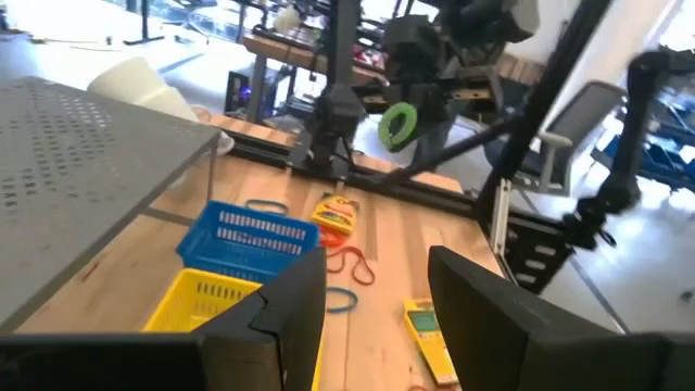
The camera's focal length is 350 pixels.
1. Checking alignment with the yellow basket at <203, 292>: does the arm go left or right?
Left
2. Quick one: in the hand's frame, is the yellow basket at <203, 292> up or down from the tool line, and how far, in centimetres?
Down 16.2 cm
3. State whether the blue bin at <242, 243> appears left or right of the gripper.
Left
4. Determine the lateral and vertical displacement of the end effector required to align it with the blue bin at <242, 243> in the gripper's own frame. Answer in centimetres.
Left 16.1 cm, down 17.1 cm
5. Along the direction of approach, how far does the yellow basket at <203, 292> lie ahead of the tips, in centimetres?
21.4 cm
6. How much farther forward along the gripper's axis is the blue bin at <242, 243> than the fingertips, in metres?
0.342 m
